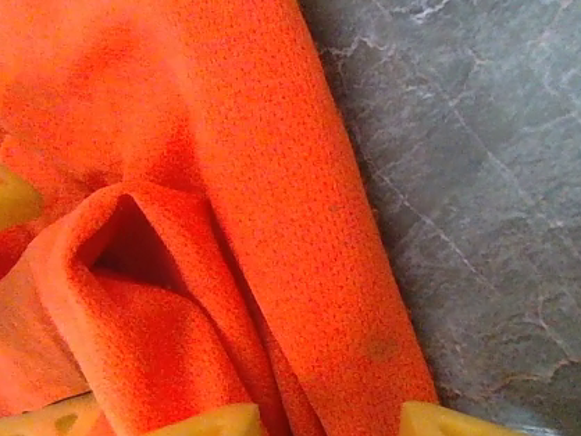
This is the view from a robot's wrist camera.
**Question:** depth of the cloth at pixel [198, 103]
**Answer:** 0.106 meters

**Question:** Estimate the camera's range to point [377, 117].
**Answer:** 0.101 meters

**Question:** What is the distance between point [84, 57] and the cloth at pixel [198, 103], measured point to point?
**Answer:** 0.040 meters

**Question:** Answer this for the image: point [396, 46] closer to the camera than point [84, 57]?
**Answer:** yes

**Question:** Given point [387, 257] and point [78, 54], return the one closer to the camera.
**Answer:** point [387, 257]

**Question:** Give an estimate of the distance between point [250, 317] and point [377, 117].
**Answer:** 0.048 meters

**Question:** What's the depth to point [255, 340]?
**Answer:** 0.111 meters

